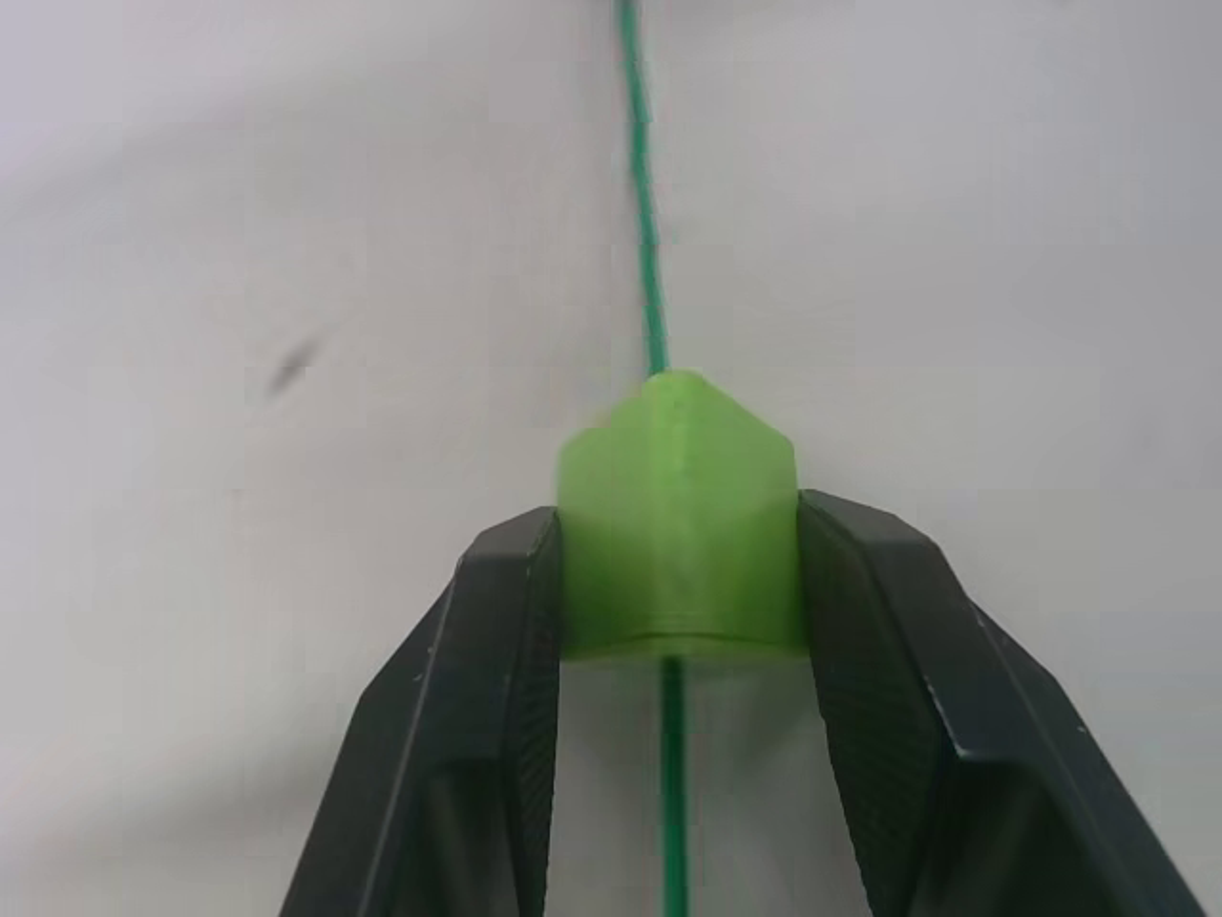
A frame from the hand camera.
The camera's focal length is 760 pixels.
required jaw opening for the light green block seen at column 676, row 524 (centimetres): 2.9
